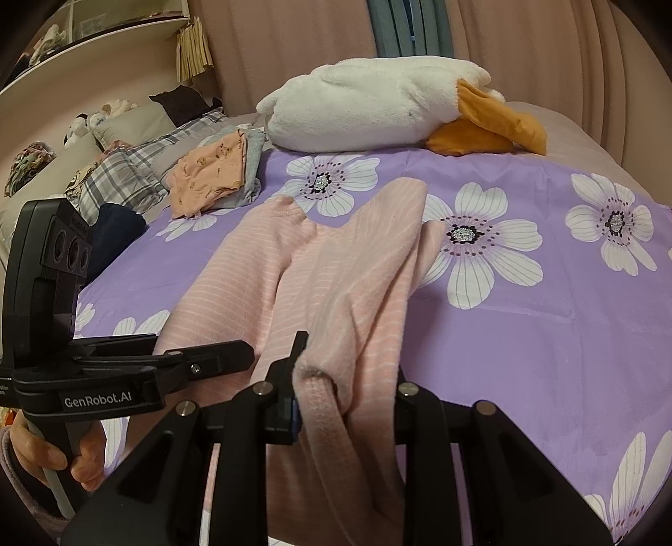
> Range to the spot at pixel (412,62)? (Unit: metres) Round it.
It's 0.35 m away.
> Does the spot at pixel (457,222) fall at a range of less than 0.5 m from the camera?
Yes
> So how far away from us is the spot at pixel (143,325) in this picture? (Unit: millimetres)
It's about 301 mm away.
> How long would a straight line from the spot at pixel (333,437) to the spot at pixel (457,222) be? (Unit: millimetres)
That's roughly 351 mm.
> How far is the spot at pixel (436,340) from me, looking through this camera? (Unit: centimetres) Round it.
Its depth is about 22 cm.
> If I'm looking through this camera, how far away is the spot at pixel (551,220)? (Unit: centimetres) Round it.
30 cm.
